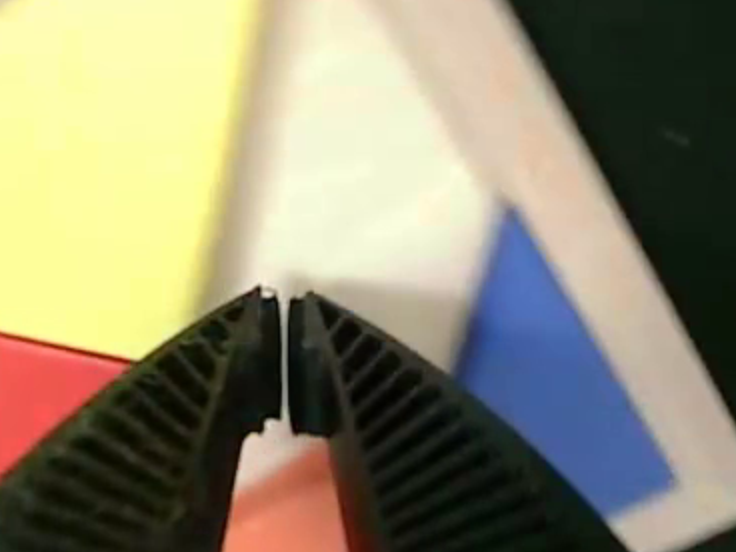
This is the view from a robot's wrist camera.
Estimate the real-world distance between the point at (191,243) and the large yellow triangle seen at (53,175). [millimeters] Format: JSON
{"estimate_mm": 21}
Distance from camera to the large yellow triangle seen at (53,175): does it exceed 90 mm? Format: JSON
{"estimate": true}
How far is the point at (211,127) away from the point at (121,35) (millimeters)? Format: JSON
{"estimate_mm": 16}
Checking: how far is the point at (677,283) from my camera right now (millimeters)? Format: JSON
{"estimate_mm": 135}
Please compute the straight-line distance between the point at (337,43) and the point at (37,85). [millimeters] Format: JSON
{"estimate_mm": 39}
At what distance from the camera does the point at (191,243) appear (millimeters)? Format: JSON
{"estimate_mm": 126}
